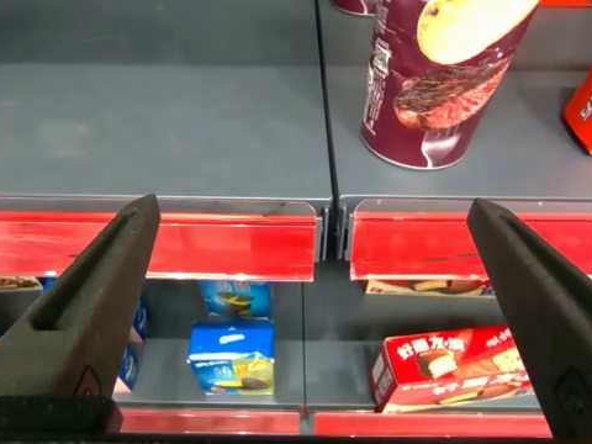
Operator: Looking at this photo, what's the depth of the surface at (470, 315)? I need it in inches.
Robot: It's roughly 24.1 in from the lens.
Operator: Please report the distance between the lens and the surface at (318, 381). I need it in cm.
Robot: About 55.1 cm from the camera.
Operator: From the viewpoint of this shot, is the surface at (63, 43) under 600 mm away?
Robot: yep
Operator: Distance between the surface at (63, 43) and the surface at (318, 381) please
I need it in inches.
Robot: That's roughly 19.0 in.
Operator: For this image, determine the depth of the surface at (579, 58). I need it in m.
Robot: Roughly 0.307 m.
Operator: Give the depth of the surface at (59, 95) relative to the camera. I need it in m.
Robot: I'd say 0.276 m.
